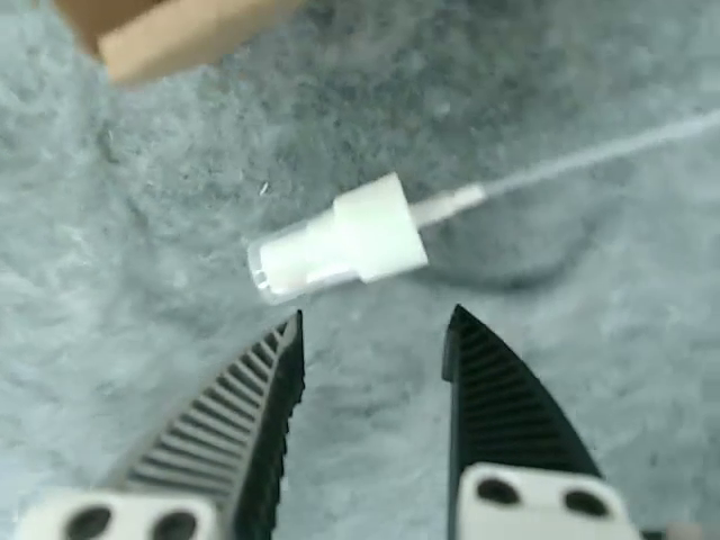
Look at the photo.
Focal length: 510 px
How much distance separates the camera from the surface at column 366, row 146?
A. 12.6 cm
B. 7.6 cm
A. 12.6 cm
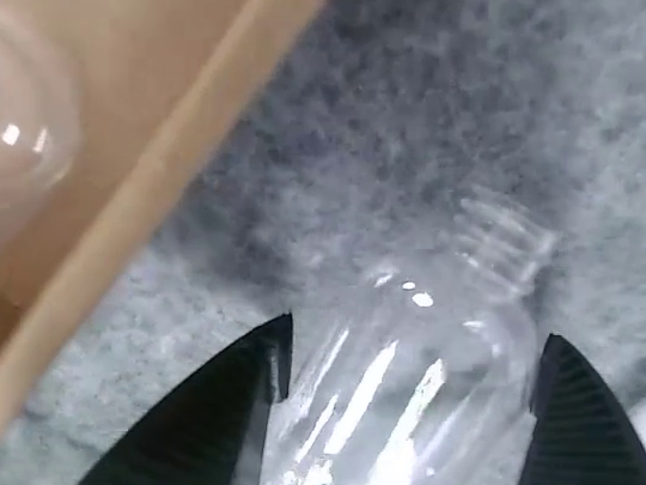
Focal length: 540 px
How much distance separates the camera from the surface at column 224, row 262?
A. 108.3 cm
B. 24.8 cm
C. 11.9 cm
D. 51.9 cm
C. 11.9 cm
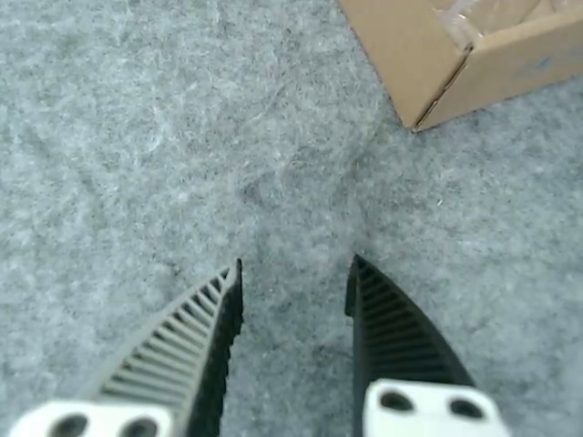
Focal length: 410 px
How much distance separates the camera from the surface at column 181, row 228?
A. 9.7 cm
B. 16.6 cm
B. 16.6 cm
